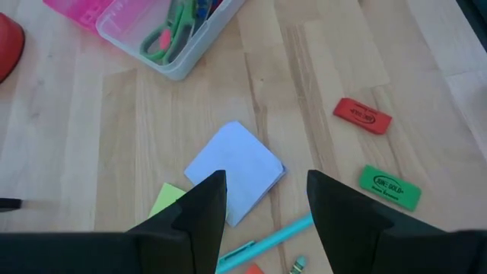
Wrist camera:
**If the image were flipped top to bottom before planning, on which side, left or right, would the green block @ x=383, y=183 appear?**
right

**If the gripper needs to retreat from the red block @ x=370, y=119, does it go right or left from the camera's viewpoint?**
left

